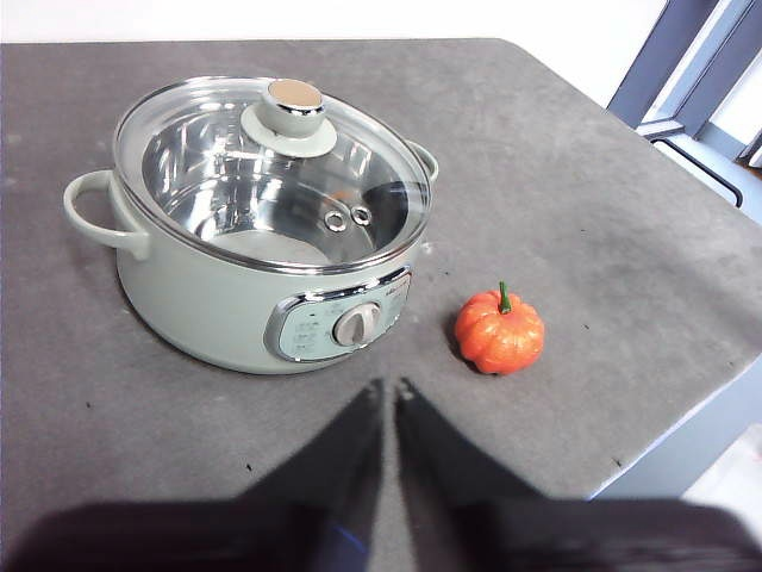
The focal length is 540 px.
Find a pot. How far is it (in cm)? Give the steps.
Location: (225, 287)
Edges: (112, 147), (405, 301)
Size in the image = √((405 - 112)² + (301 - 147)²) = 331 px
Physical size ≈ 23.4 cm
Depth = focal length × physical size / size in the image = 540 × 23.4 / 331 = 38.2 cm
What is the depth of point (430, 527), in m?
0.086
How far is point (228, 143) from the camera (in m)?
0.464
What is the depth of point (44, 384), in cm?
39.1
